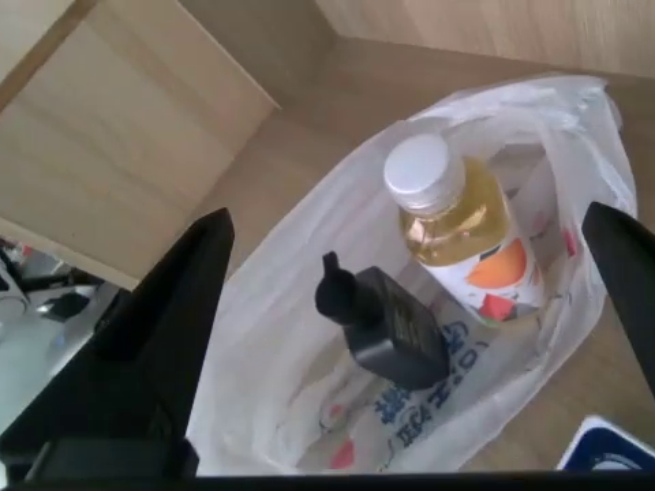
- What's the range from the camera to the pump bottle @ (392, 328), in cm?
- From the lens, the pump bottle @ (392, 328) is about 28 centimeters away.
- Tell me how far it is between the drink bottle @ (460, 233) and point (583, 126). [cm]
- The real-world distance between the drink bottle @ (460, 233) and point (583, 126) is approximately 11 centimeters.
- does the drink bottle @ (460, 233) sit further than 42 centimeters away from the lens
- no
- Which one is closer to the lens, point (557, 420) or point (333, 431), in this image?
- Of point (333, 431) and point (557, 420), the one nearer the lens is point (557, 420).
